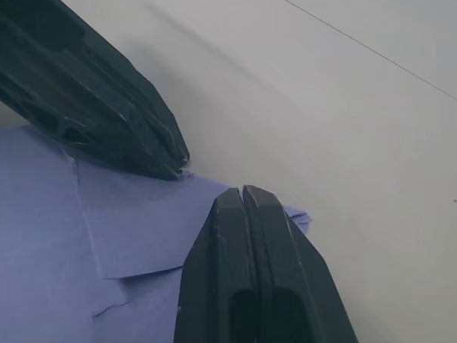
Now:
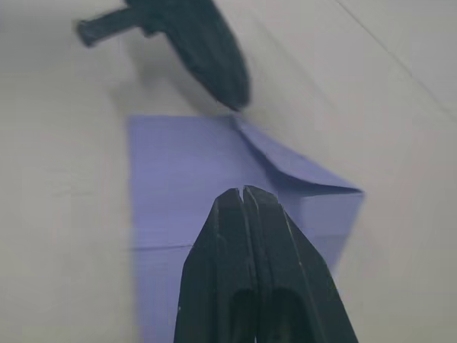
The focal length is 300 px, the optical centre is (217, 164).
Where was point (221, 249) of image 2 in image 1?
on the gripper
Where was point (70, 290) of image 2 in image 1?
out of view
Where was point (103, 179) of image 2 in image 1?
out of view
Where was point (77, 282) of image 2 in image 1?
out of view
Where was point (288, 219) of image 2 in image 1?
on the gripper
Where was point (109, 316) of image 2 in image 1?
out of view
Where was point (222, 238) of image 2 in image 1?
on the gripper
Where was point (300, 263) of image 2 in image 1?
on the gripper
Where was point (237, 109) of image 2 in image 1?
moved
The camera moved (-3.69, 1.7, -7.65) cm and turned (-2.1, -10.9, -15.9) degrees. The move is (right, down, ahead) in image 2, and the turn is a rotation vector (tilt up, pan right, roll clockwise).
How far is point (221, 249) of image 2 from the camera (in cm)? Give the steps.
Same point in image 1: it moves with the camera, so can't triangulate
Estimated depth ≈ 6.4 cm
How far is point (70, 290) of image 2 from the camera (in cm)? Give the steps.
Same point in image 1: out of view, so can't triangulate
Estimated depth ≈ 13.1 cm
